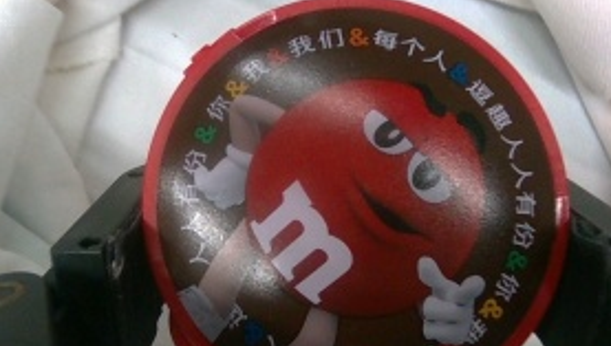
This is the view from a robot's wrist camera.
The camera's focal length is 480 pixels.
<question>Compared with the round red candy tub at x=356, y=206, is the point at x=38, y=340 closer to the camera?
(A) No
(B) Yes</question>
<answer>(B) Yes</answer>
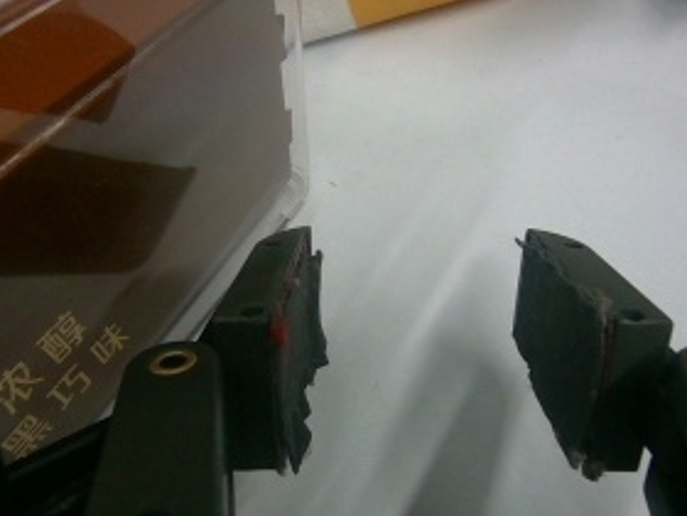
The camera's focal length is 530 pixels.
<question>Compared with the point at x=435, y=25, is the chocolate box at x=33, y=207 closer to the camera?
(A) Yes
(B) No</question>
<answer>(A) Yes</answer>
